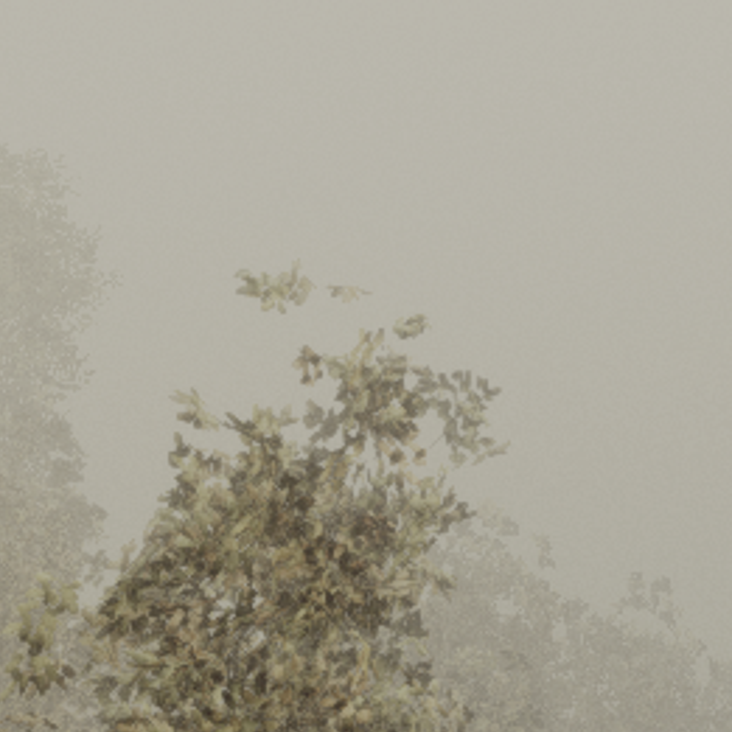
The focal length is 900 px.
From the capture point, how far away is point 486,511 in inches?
912

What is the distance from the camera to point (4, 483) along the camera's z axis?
17.4m

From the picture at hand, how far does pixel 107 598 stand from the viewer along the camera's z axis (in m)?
5.54

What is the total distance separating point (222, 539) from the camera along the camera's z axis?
5.40 m

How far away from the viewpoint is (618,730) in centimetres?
2490

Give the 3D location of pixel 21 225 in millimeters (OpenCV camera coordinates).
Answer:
(-8022, -3390, 20469)

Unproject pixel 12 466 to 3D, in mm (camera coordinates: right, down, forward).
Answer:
(-7605, 1911, 20085)

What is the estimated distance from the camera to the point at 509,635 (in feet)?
75.0

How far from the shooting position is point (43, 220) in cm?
2114

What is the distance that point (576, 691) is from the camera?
81.1 ft

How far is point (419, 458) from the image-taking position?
6188 millimetres

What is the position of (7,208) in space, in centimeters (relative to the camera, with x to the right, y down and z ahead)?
(-822, -371, 2005)
